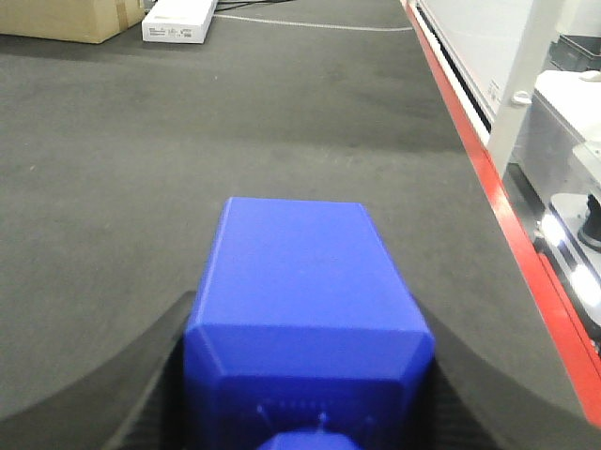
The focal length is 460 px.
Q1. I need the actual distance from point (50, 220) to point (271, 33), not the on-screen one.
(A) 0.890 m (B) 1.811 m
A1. A

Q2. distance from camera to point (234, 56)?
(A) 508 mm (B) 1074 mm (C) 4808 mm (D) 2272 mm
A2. B

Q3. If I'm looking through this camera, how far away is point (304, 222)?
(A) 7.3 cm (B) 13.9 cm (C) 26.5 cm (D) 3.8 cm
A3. B

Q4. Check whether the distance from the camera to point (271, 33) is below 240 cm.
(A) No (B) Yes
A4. B

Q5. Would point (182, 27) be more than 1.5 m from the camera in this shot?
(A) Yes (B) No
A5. B

